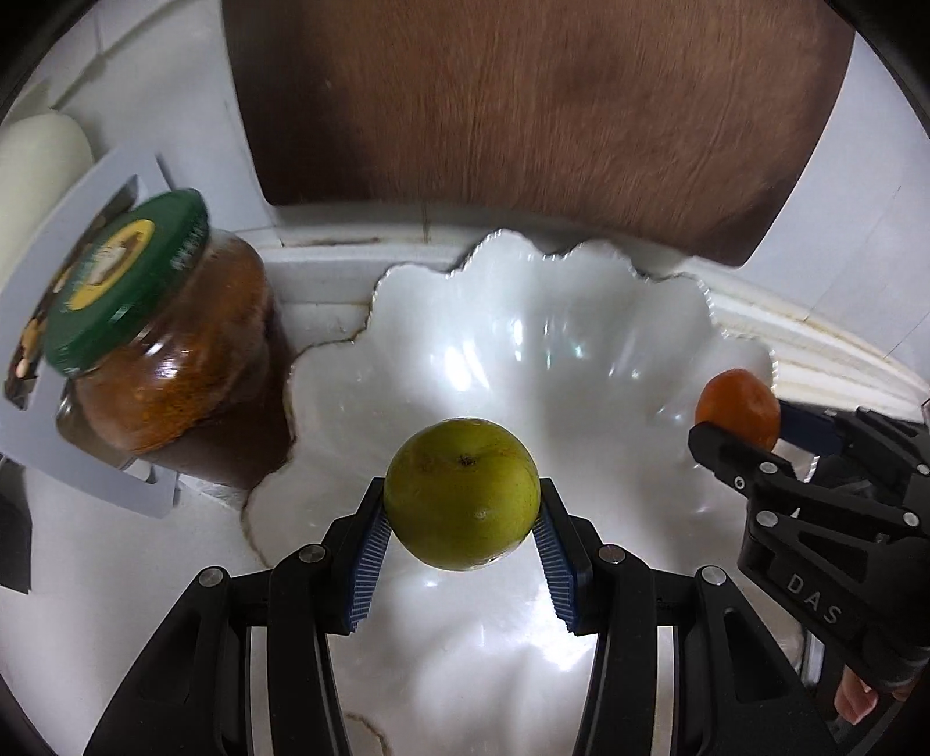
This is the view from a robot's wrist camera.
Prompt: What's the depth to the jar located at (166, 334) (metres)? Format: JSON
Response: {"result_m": 0.082}

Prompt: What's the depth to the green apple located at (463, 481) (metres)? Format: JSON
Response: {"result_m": 0.088}

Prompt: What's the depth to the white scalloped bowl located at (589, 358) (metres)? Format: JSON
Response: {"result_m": 0.208}

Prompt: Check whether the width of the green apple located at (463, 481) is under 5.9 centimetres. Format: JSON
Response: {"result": true}

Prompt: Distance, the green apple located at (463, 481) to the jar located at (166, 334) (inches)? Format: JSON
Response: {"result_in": 4.0}

